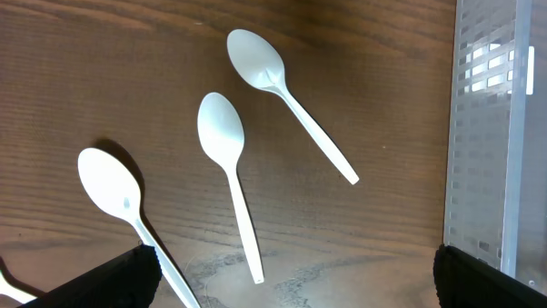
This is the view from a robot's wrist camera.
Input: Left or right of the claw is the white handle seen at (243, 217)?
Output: Left.
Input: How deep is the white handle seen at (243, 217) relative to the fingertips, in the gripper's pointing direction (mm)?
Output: Roughly 136 millimeters.
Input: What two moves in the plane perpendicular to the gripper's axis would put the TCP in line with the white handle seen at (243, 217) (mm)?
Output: Left by 43 millimeters, down by 87 millimeters.
